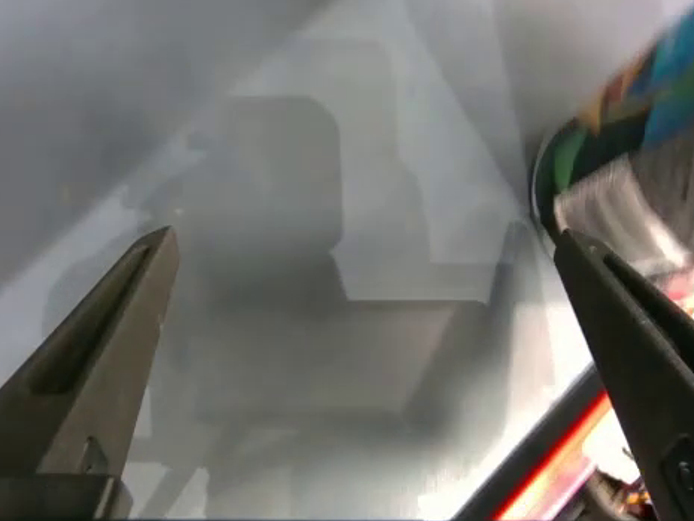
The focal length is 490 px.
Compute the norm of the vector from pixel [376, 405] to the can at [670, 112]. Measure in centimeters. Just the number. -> 9.8
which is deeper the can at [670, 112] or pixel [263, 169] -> pixel [263, 169]
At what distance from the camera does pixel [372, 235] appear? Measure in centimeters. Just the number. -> 14.7
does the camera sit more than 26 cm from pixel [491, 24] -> No.
